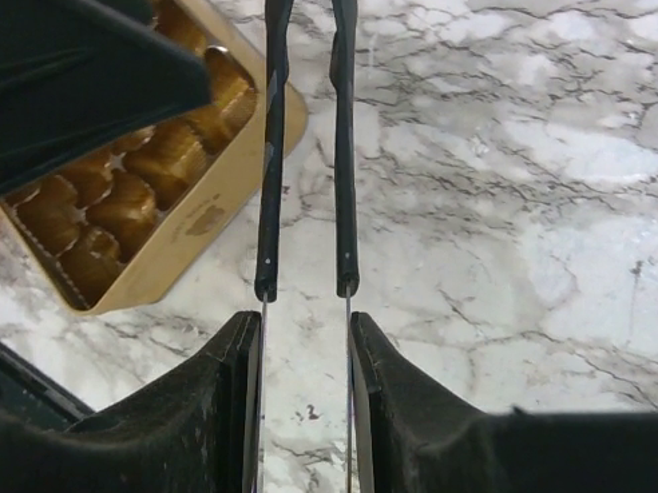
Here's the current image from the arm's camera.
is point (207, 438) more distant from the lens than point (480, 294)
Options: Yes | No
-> No
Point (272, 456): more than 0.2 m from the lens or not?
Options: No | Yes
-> Yes
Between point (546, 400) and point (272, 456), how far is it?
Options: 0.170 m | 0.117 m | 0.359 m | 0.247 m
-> 0.170 m
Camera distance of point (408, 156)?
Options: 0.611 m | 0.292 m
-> 0.292 m
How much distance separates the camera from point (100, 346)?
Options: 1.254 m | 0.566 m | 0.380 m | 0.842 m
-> 0.380 m
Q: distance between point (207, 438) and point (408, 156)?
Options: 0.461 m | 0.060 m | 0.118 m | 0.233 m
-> 0.233 m
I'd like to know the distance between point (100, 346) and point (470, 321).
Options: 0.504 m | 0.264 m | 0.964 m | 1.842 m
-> 0.264 m
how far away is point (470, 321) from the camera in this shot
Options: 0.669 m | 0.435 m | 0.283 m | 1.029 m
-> 0.283 m
